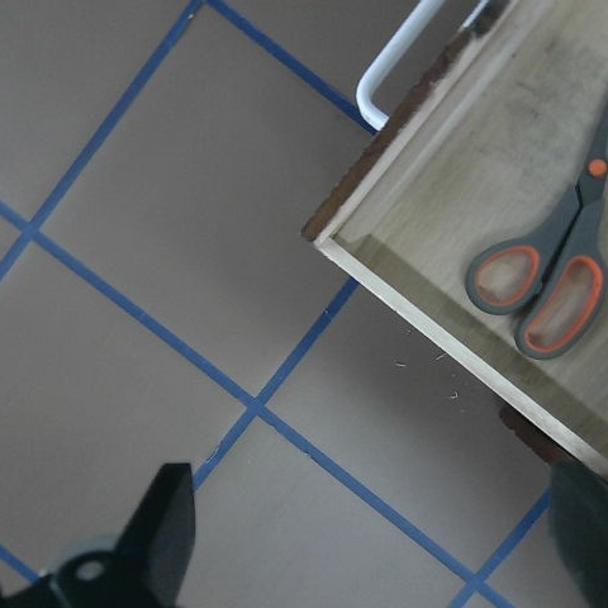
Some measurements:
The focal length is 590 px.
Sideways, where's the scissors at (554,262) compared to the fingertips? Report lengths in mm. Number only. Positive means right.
+123
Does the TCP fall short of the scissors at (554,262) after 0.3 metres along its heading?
no
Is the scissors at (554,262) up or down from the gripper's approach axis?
up
